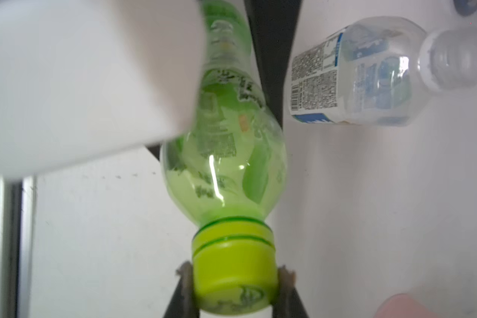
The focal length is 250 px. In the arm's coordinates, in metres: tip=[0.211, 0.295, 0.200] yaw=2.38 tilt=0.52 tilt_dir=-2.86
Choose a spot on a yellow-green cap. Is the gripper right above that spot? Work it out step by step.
Yellow-green cap: at (233, 245)
Going straight down, the gripper lands at: (236, 282)
Gap right in the image ≈ -0.005 m
Gap up in the image ≈ 0.018 m
Image right, in the arm's axes = (cos(yaw), sin(yaw)) = (cos(2.38), sin(2.38)) = (-0.724, 0.690)
Image up, in the arm's axes = (-sin(yaw), cos(yaw)) = (-0.690, -0.724)
Move = gap right × image right + gap up × image up = -0.005 × (-0.724, 0.690) + 0.018 × (-0.690, -0.724) = (-0.009, -0.016) m
Goal = tip + move = (0.211, 0.295) + (-0.009, -0.016) = (0.202, 0.279) m
Distance to move = √((-0.009)² + (-0.016)²) = 0.018 m
Lined up (within 0.02 m)? 0.018 < 0.02, so yes
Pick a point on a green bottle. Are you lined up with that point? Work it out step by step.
Green bottle: at (223, 163)
Going straight down, the gripper lands at: (236, 282)
Gap right in the image ≈ -0.005 m
Gap up in the image ≈ 0.042 m
Image right, in the arm's axes = (cos(yaw), sin(yaw)) = (cos(2.38), sin(2.38)) = (-0.724, 0.690)
Image up, in the arm's axes = (-sin(yaw), cos(yaw)) = (-0.690, -0.724)
Move = gap right × image right + gap up × image up = -0.005 × (-0.724, 0.690) + 0.042 × (-0.690, -0.724) = (-0.025, -0.034) m
Goal = tip + move = (0.211, 0.295) + (-0.025, -0.034) = (0.186, 0.261) m
Distance to move = √((-0.025)² + (-0.034)²) = 0.042 m
Lined up (within 0.02 m)? 0.042 ≥ 0.02, so no
